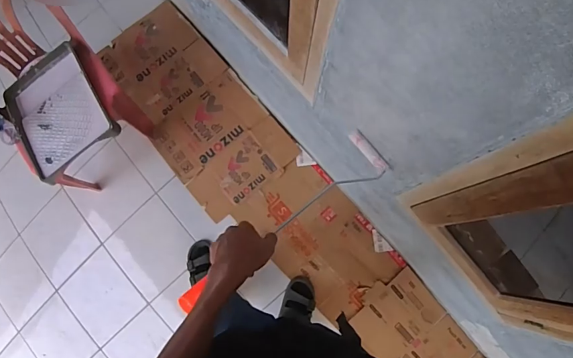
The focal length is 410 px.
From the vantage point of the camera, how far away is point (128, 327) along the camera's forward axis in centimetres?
145.8

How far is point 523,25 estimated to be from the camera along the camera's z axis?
341mm

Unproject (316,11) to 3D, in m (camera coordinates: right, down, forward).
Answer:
(0.052, -0.308, 0.712)

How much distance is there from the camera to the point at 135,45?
162.1cm

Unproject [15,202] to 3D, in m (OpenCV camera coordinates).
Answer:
(-1.206, 0.084, 1.538)

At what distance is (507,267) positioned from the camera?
1.53m

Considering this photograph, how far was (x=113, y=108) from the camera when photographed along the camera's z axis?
3.796 feet

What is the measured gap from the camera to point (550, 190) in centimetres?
47.1

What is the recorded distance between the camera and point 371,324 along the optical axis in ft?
4.81

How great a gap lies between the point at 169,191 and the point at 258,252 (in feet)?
3.55

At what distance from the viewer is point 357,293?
4.871ft

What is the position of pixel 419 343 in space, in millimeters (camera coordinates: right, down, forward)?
(514, 637, 1456)

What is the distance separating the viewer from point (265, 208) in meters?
1.53
